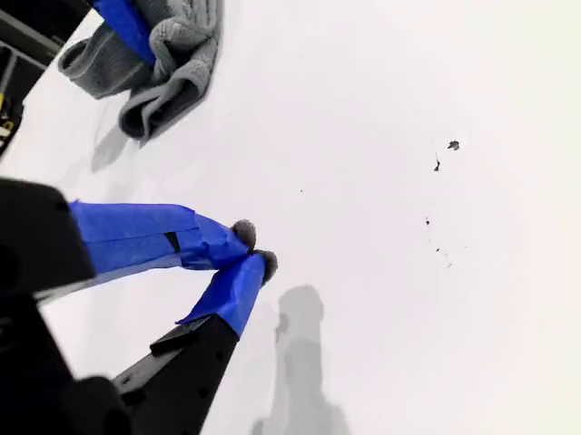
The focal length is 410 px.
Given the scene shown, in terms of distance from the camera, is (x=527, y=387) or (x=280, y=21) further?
(x=280, y=21)

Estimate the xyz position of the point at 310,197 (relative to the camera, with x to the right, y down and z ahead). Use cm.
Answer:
(0.7, -0.8, 16.7)

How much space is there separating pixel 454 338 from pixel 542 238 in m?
0.036

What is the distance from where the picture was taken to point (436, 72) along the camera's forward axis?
145 millimetres

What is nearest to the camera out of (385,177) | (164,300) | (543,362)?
(543,362)

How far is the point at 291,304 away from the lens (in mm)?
155

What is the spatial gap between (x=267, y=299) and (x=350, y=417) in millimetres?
54

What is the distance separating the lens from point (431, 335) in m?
0.120

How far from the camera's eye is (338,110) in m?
0.171

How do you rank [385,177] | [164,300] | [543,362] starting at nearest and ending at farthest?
[543,362] → [385,177] → [164,300]

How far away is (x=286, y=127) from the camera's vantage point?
0.620 ft

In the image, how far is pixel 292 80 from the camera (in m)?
0.196

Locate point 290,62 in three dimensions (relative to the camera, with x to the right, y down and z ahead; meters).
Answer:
(-0.002, -0.076, 0.201)

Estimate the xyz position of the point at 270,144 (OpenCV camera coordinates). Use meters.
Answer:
(-0.011, -0.034, 0.192)

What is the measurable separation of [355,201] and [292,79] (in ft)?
0.256

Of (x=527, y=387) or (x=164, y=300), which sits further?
(x=164, y=300)

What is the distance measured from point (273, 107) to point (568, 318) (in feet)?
0.486

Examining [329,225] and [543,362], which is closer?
[543,362]

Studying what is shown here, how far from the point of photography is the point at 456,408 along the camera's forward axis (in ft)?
0.358

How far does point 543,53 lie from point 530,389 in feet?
0.309

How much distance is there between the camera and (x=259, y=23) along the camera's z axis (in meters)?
0.232

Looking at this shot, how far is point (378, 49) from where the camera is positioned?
0.166 meters

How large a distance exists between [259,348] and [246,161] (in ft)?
0.292
